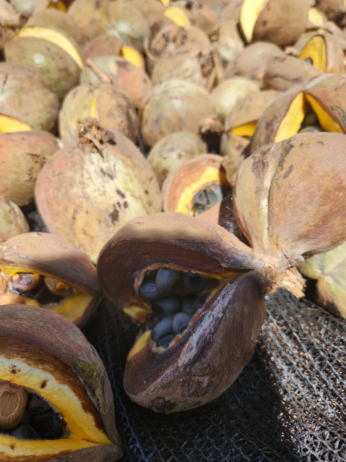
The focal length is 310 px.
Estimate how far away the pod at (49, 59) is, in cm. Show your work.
Edges: (14, 36), (78, 82)
True size ≈ 9.9 cm
Size in the image = √((78 − 14)² + (82 − 36)²) = 79 px
Depth = focal length × true size ÷ size in the image = 310 × 9.9 ÷ 79 = 38.8 cm
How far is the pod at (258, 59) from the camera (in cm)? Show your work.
Edges: (225, 76), (284, 54)
True size ≈ 8.1 cm
Size in the image = √((284 − 225)² + (76 − 54)²) = 63 px
Depth = focal length × true size ÷ size in the image = 310 × 8.1 ÷ 63 = 39.9 cm
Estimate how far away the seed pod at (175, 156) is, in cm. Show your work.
Edges: (153, 170), (198, 136)
True size ≈ 5.4 cm
Size in the image = √((198 − 153)² + (170 − 136)²) = 56 px
Depth = focal length × true size ÷ size in the image = 310 × 5.4 ÷ 56 = 29.9 cm
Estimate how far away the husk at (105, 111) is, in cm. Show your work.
Edges: (58, 117), (138, 117)
True size ≈ 8.2 cm
Size in the image = 138 − 58 = 80 px
Depth = focal length × true size ÷ size in the image = 310 × 8.2 ÷ 80 = 31.8 cm
